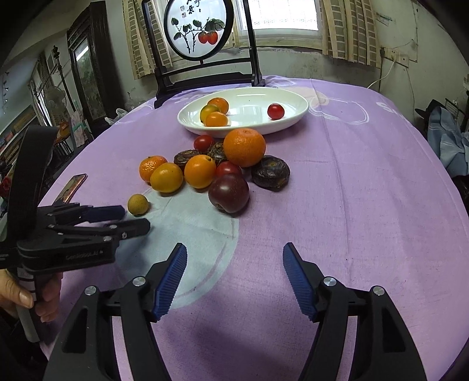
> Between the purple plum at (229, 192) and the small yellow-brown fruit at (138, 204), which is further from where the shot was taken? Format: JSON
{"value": "small yellow-brown fruit"}
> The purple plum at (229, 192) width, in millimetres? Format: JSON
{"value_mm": 40}
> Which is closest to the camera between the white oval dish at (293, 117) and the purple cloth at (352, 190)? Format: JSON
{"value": "purple cloth"}
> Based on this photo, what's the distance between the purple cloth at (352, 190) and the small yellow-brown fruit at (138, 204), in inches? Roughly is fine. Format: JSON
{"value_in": 10}
